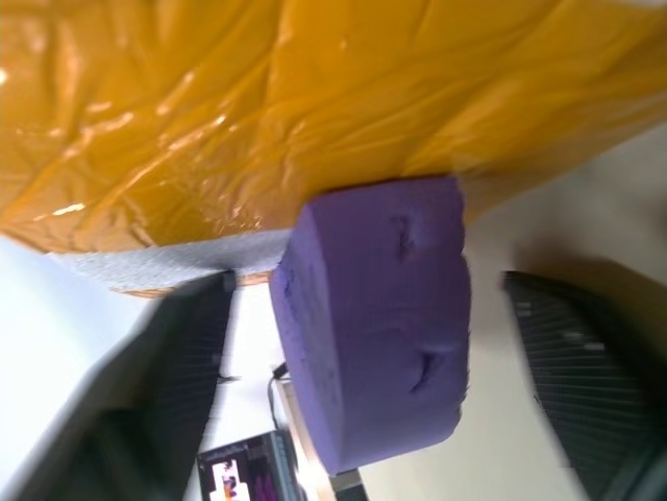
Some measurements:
1. Which is the more faraway one, the purple block at (375, 343) or point (533, 359)?
A: point (533, 359)
B: the purple block at (375, 343)
A
2. Find out if point (394, 349) is farther than 10 centimeters from the camera
A: Yes
B: No
B
3. Point (155, 339) and point (208, 279): which of them is farther from the lens?
A: point (155, 339)
B: point (208, 279)
B
4. Tell me which of point (593, 220) and point (355, 237) sits nearer to the lens.
A: point (355, 237)
B: point (593, 220)
A
5. Is point (440, 304) less than 5 centimeters from the camera?
A: Yes
B: No
B
6. For the log: distance between point (155, 339) and point (394, 349)?
A: 7.4 centimeters
B: 13.6 centimeters
C: 4.1 centimeters
C
7. how far point (440, 304) from point (355, 237)
1.9 centimeters
8. Judging from the image, how far is point (208, 279) from the purple block at (375, 343)?
A: 4.2 centimeters
B: 2.1 centimeters
A
